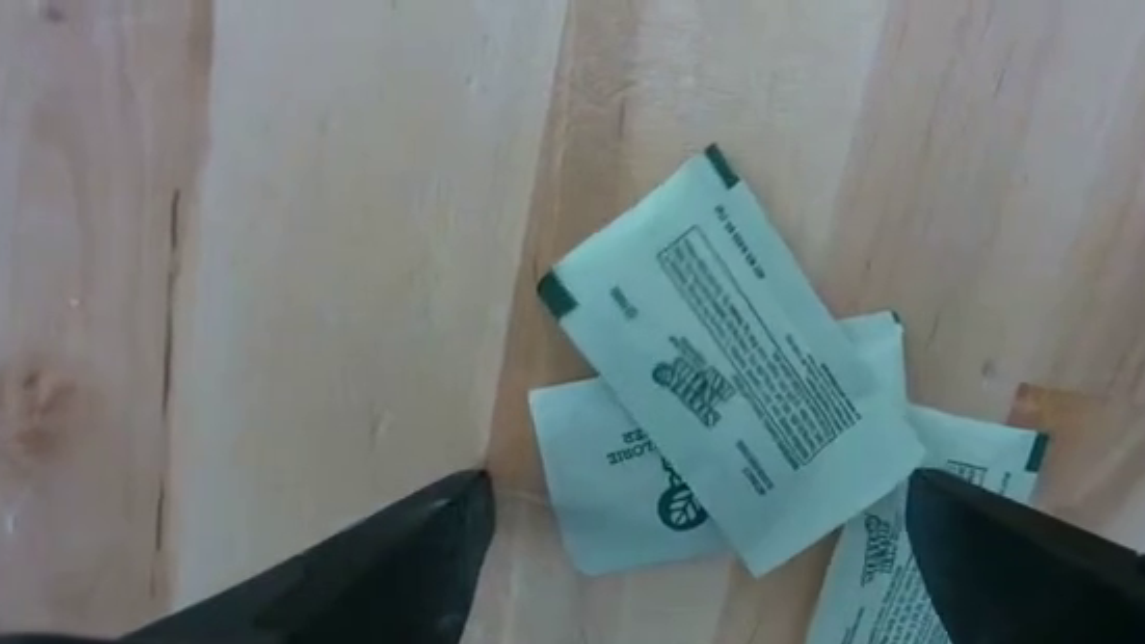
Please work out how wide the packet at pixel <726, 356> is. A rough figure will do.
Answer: 34 mm
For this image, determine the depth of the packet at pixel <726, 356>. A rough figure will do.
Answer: 104 mm
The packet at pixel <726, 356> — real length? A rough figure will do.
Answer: 63 mm
